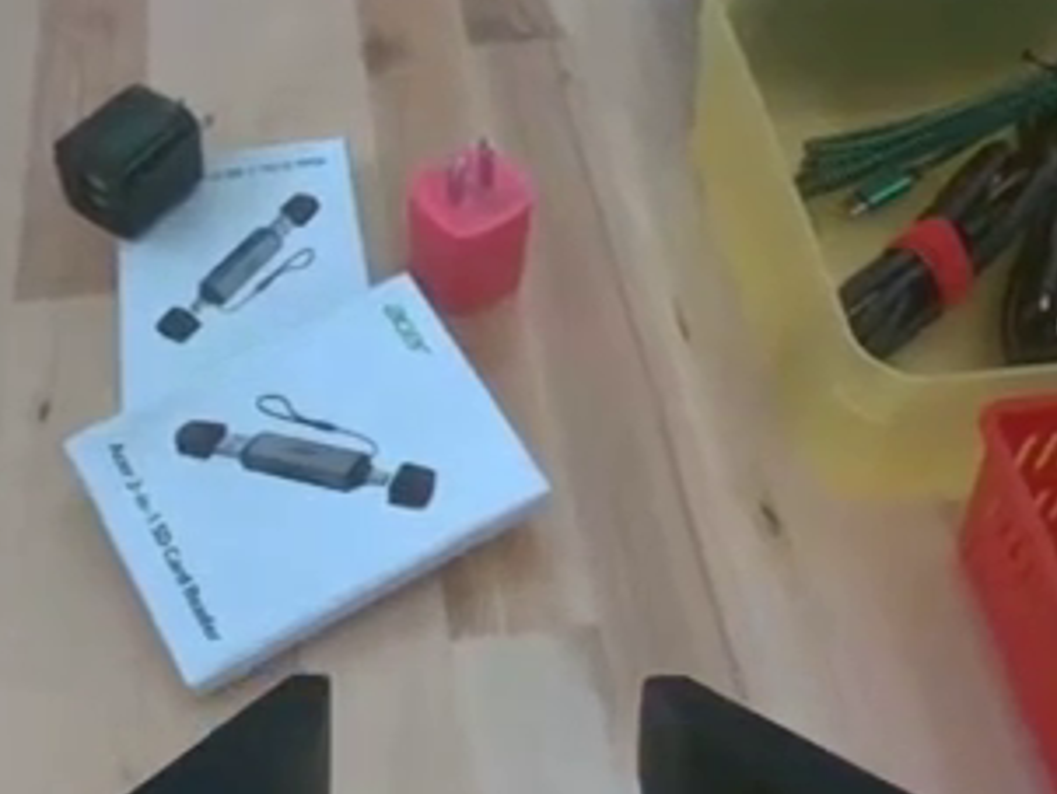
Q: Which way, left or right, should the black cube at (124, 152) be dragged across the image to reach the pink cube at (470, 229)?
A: Right.
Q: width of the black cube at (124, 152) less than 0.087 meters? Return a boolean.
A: True
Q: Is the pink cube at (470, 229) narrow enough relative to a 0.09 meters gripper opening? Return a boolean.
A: True
